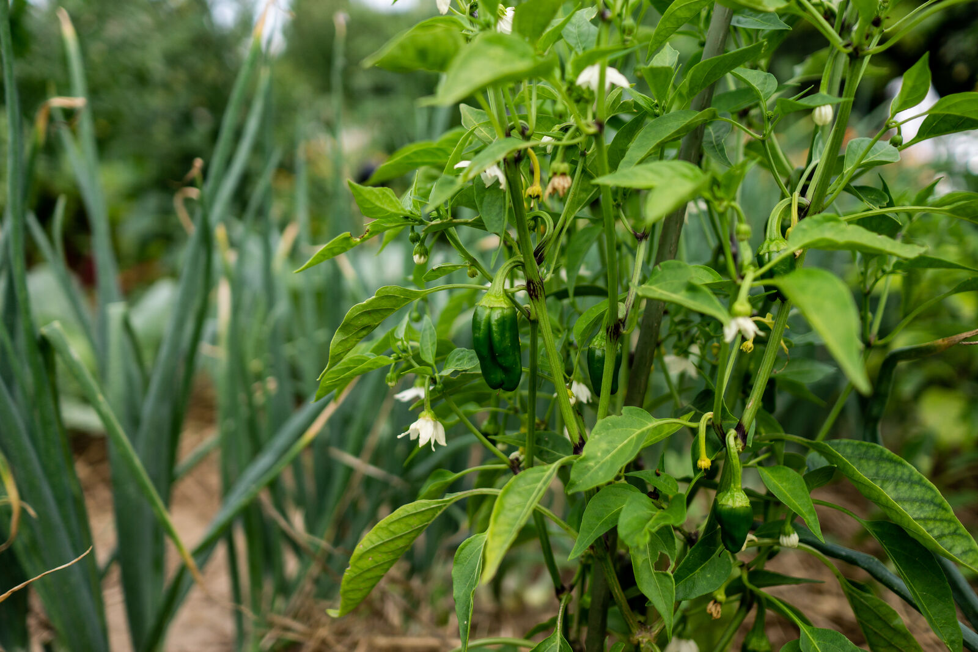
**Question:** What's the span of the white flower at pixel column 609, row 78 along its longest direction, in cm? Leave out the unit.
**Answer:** 2.2

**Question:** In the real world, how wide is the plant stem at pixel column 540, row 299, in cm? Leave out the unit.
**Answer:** 0.8

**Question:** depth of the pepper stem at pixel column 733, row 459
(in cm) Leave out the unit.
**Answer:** 29.8

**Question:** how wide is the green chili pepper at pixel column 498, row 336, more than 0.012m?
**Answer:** yep

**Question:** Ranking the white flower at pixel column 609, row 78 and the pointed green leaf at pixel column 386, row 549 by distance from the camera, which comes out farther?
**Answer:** pointed green leaf

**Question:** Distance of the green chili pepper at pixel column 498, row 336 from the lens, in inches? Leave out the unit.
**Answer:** 12.5

